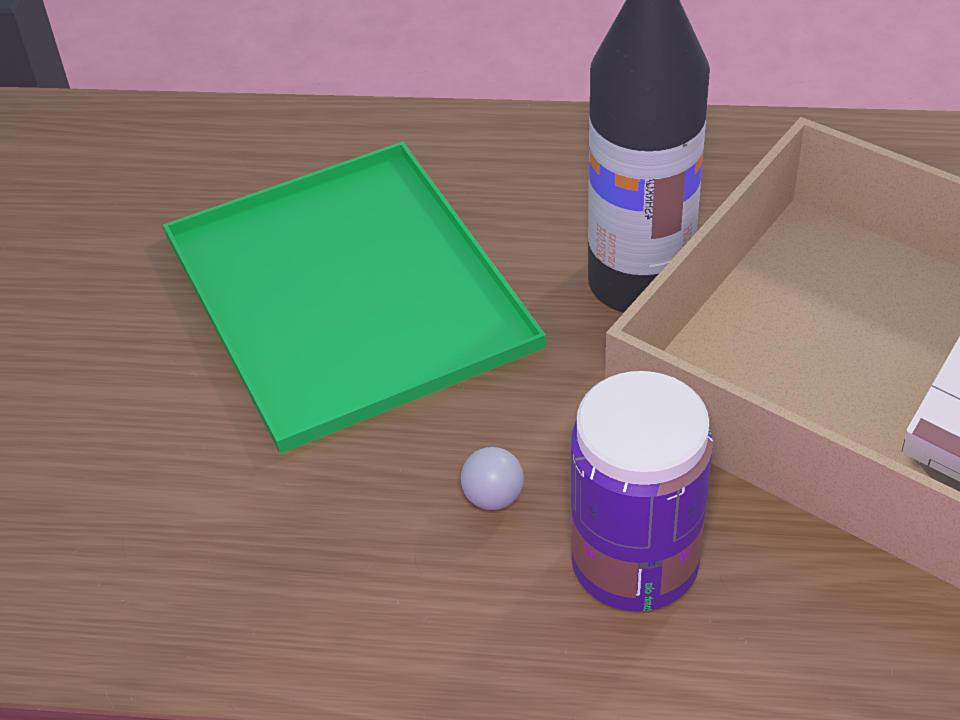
Estimate depth: the surface at column 641, row 494. Reply in plain English.
That's 0.80 m.

Compared with the ball at column 492, row 478, is the tray at column 349, row 294 closer to the camera? (yes/no)
no

am i right that the surface at column 53, row 309 is further from camera than the jar at column 639, row 489
(yes/no)
yes

How far is the surface at column 611, row 601 from where the picture was taken? Reply in plain English.
Around 0.88 m.

Depth of the surface at column 431, row 275 minus depth of the surface at column 739, row 429? Reply in plain English.
About 0.17 m.

Estimate the distance between the camera and the surface at column 948, row 551. Reply in plain English.
The camera is 0.88 m from the surface at column 948, row 551.

